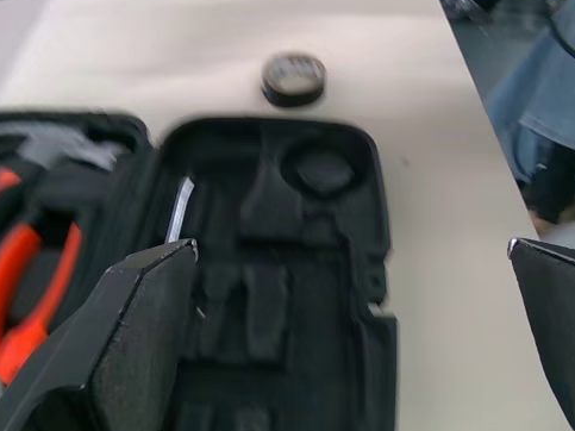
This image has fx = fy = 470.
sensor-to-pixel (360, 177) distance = 29.0 centimetres
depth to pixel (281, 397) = 21.9 centimetres
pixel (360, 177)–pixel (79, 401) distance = 24.6 centimetres
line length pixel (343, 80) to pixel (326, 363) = 24.7 centimetres
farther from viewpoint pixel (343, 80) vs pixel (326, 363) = Pixel (343, 80)
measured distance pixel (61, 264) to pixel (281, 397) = 13.7 centimetres
